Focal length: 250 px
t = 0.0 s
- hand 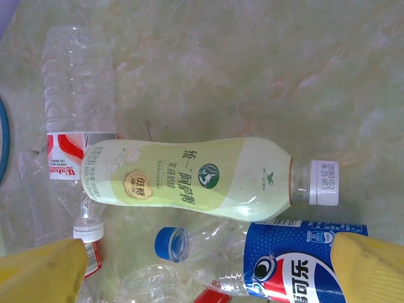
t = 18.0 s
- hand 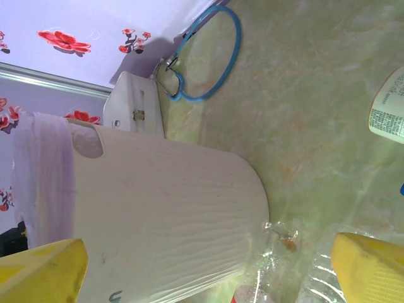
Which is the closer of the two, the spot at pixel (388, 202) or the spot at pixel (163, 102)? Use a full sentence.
Checking the spot at pixel (388, 202) against the spot at pixel (163, 102), the one with less depth is the spot at pixel (388, 202).
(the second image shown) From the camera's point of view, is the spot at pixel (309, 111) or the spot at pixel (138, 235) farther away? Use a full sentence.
From the camera's viewpoint, the farther of the spot at pixel (138, 235) and the spot at pixel (309, 111) is the spot at pixel (309, 111).
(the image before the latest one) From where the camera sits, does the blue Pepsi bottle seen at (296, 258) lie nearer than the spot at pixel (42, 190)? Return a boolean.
True
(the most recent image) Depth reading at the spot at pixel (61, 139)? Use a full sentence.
The photo places the spot at pixel (61, 139) at a depth of 0.206 m.
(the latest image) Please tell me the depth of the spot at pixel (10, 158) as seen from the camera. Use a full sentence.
The depth of the spot at pixel (10, 158) is 0.695 m.
